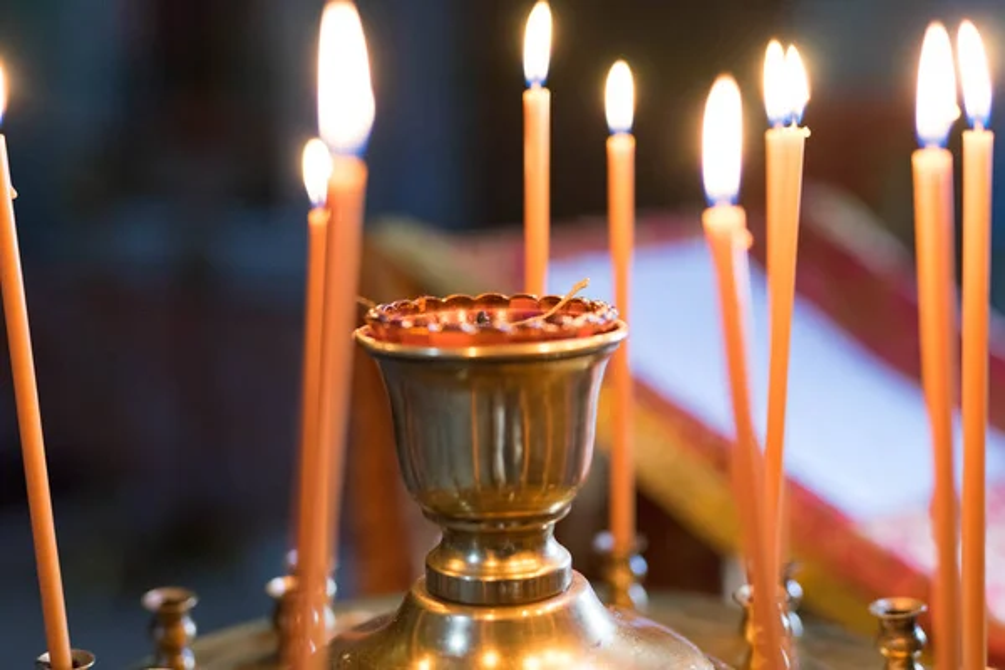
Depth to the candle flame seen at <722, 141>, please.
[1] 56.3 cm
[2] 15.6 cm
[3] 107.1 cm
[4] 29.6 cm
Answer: [1]
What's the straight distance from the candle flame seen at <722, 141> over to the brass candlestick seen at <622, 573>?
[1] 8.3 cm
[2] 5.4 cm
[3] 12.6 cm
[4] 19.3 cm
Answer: [4]
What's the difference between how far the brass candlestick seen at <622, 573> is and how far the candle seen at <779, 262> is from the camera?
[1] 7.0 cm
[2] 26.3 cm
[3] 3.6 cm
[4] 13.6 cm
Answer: [4]
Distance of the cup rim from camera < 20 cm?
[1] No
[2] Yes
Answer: [1]
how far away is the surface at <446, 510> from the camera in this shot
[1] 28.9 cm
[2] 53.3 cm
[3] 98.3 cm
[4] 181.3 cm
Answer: [2]
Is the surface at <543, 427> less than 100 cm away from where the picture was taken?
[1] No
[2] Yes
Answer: [2]
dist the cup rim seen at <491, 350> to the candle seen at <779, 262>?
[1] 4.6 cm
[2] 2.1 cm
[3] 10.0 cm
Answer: [3]
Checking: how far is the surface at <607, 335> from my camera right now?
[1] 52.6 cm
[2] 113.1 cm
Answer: [1]
